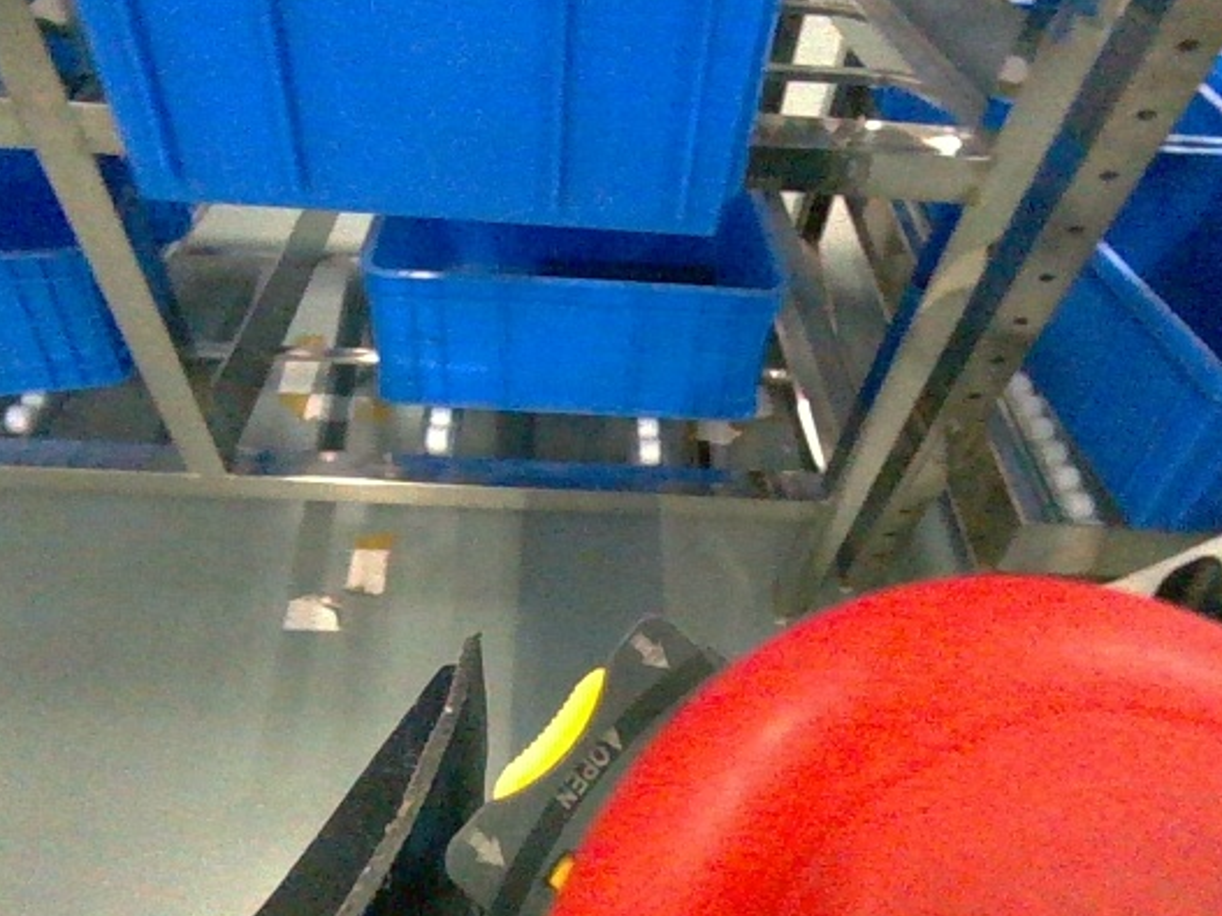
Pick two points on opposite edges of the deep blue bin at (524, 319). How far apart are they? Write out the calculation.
True size ~ 40.4 cm
Opposite edges: (375, 329), (778, 304)
Size in pixels = sqrt((778 - 375)**2 + (329 - 304)**2) = 404 px
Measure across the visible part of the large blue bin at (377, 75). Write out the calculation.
True size ~ 32.2 cm
Opposite edges: (103, 75), (759, 75)
Size in pixels = 759 - 103 = 656 px
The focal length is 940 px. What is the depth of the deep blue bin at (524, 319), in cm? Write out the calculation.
Distance from the camera = focal length * true size / size in pixels = 940 * 40.4 / 404 = 94.0 cm
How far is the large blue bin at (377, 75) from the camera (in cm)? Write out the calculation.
Distance from the camera = focal length * true size / size in pixels = 940 * 32.2 / 656 = 46.1 cm
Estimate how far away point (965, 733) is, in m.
0.08
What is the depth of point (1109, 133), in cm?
66.9
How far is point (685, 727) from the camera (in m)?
0.10
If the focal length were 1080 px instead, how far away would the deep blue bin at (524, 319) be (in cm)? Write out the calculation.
Distance from the camera = focal length * true size / size in pixels = 1080 * 40.4 / 404 = 108.0 cm
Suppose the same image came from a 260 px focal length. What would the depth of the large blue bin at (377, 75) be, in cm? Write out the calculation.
Distance from the camera = focal length * true size / size in pixels = 260 * 32.2 / 656 = 12.8 cm
